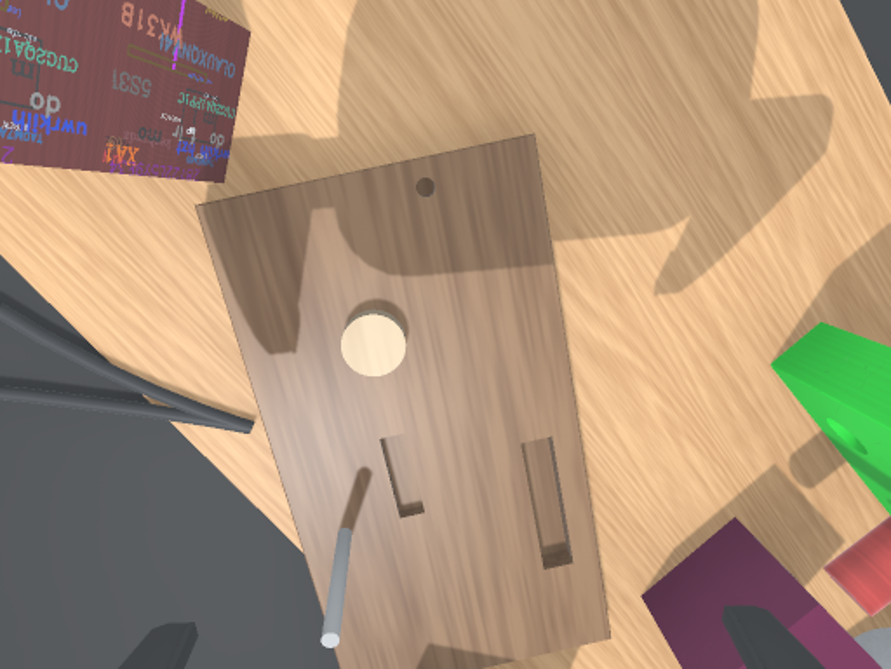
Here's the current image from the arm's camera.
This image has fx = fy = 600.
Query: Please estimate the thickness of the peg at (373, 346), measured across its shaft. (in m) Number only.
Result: 0.020
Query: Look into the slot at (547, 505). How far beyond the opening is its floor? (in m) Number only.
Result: 0.008
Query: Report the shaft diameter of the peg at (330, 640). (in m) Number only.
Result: 0.005
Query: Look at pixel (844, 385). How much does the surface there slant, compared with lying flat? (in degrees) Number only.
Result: 90
